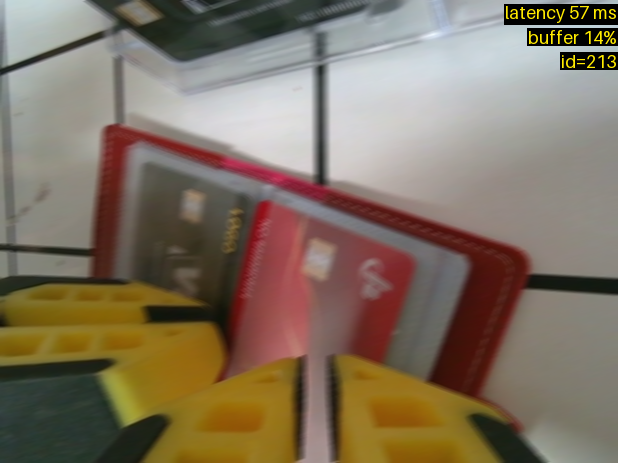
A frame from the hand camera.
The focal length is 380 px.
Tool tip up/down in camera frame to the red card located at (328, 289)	up
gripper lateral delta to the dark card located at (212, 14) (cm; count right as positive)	-3.1
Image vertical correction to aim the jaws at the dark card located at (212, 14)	up
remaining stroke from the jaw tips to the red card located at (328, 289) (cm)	2.2
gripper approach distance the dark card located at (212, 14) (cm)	6.4
